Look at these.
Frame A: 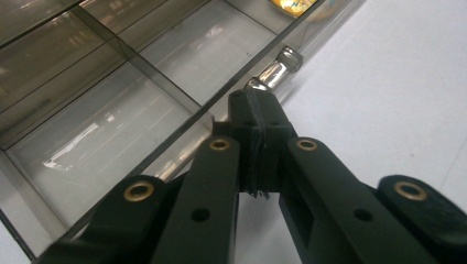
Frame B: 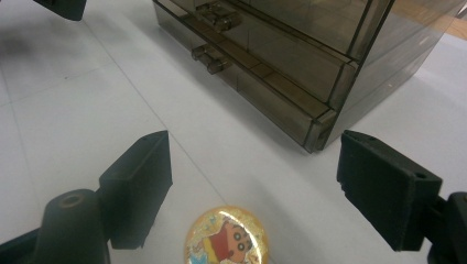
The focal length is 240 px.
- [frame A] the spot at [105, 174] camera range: 108mm
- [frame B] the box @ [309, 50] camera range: 132mm
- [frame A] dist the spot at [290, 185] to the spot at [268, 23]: 111mm
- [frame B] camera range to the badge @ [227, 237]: 125mm
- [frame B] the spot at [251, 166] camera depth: 160mm
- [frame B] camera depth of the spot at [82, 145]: 174mm
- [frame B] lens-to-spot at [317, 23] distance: 119mm
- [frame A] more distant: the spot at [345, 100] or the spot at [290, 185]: the spot at [345, 100]
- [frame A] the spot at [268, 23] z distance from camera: 147mm
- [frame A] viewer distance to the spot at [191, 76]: 131mm
